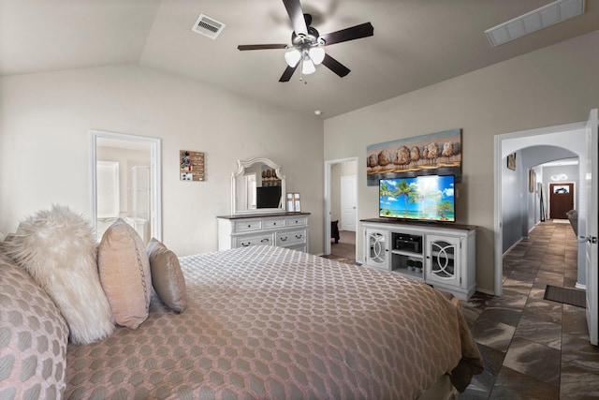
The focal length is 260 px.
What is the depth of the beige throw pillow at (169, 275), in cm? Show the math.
Edges: (162, 243), (173, 311)
Actual size ≈ 32.4 cm
Size in pixels = √((173 − 162)² + (311 − 243)²) = 69 px
Distance from the camera = focal length × actual size ÷ size in pixels = 260 × 32.4 ÷ 69 = 122.1 cm
